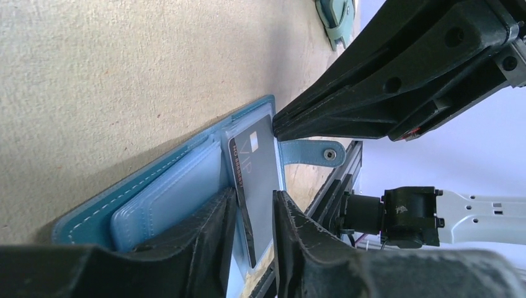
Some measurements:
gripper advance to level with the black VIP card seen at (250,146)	3 centimetres.
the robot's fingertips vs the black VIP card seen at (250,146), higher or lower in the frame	Lower.
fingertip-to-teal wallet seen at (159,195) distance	6 centimetres.
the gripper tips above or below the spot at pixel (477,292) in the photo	Above.
